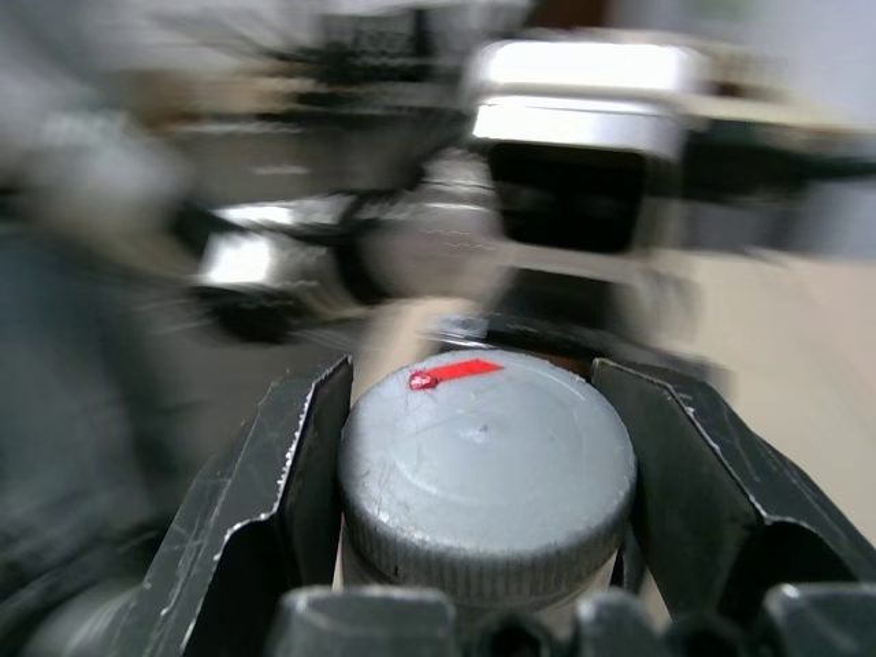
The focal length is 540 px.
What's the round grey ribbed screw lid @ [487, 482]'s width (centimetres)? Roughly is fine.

4 centimetres

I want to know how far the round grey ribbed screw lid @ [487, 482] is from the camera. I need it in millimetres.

75 millimetres

